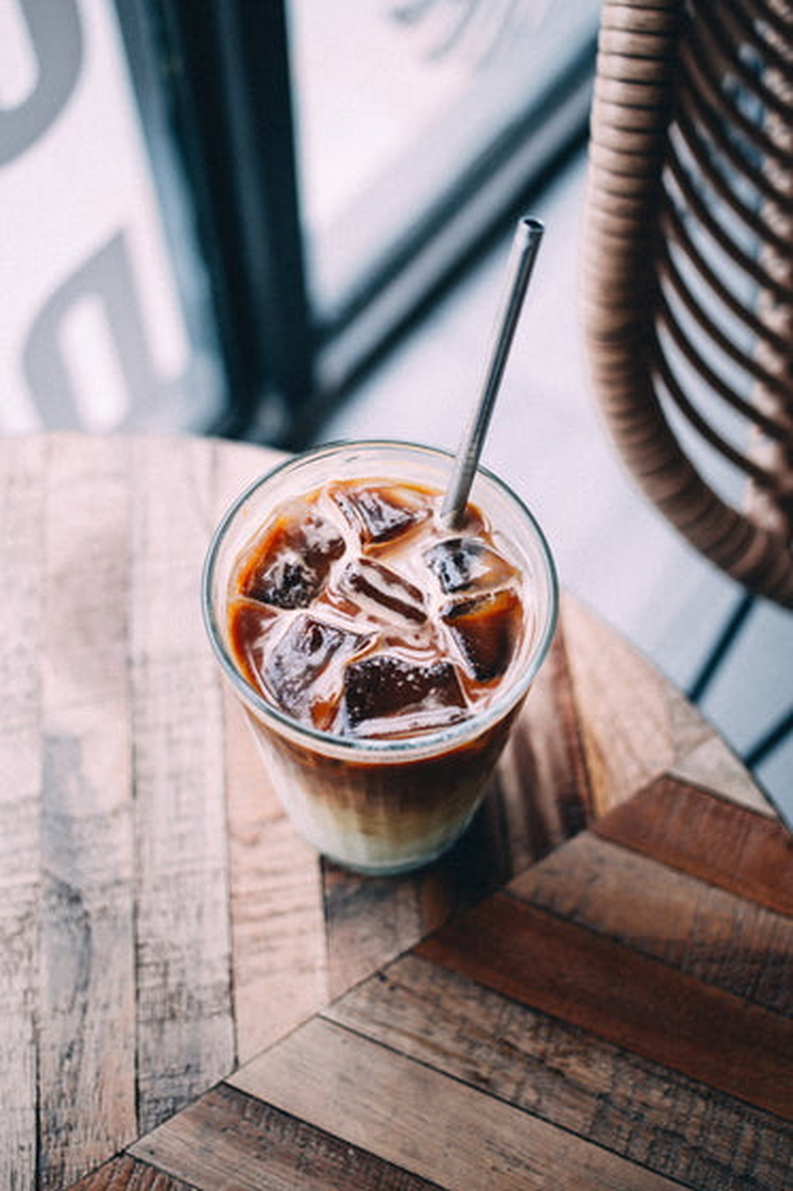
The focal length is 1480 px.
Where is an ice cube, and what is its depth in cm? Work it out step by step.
Location: (400, 696)
Edge pixels: (345, 696), (464, 696)
Span in pixels = 464 - 345 = 119 px
Physical span: about 3.0 cm
Depth = focal length * physical span / span in pixels = 1480 * 3.0 / 119 = 37.3 cm
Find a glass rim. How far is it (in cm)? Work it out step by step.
Location: (398, 741)
Edge pixels: (211, 545), (526, 690)
Span in pixels = sqrt((526 - 211)^2 + (690 - 545)^2) = 347 px
Physical span: about 8.0 cm
Depth = focal length * physical span / span in pixels = 1480 * 8.0 / 347 = 34.1 cm
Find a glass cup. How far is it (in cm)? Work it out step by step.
Location: (381, 770)
Edge pixels: (377, 443), (385, 873)
Span in pixels = sqrt((385 - 377)^2 + (873 - 443)^2) = 430 px
Physical span: about 10.9 cm
Depth = focal length * physical span / span in pixels = 1480 * 10.9 / 430 = 37.5 cm
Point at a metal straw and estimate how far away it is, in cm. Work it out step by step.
Location: (494, 371)
Edge pixels: (449, 528), (534, 220)
Span in pixels = sqrt((534 - 449)^2 + (528 - 220)^2) = 320 px
Physical span: about 7.5 cm
Depth = focal length * physical span / span in pixels = 1480 * 7.5 / 320 = 34.7 cm
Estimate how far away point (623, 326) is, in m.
0.461
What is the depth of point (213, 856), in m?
0.401
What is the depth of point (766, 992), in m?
0.386
